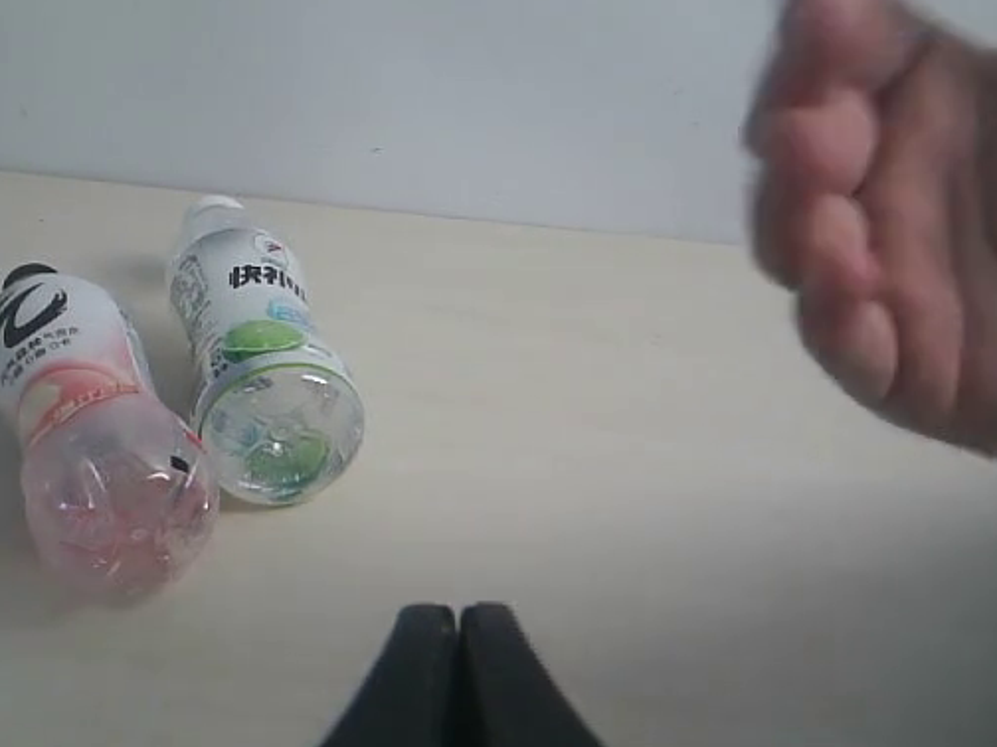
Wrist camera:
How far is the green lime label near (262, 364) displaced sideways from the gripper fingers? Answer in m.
0.070 m to the left
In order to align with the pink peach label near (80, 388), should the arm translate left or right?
left
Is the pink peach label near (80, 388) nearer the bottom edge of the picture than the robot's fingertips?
no
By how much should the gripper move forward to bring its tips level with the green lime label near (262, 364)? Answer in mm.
248 mm
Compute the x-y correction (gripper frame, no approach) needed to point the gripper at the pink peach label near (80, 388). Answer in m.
0.136 m to the left, 0.047 m down
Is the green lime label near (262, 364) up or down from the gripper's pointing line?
down
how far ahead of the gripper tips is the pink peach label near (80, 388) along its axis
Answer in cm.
24.1 cm
